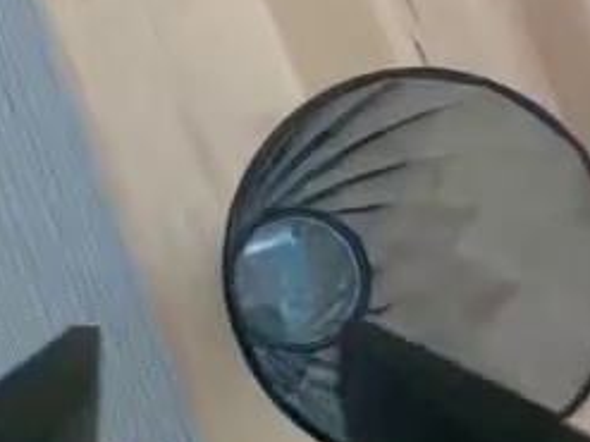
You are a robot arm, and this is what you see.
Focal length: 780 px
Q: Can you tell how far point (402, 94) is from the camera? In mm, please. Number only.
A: 346
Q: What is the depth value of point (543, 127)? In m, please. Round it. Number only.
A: 0.36
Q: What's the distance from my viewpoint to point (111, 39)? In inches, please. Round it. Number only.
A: 13
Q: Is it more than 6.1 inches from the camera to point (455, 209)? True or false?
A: true
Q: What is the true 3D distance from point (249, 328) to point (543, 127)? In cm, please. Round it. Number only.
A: 15
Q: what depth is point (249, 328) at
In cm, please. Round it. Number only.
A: 32
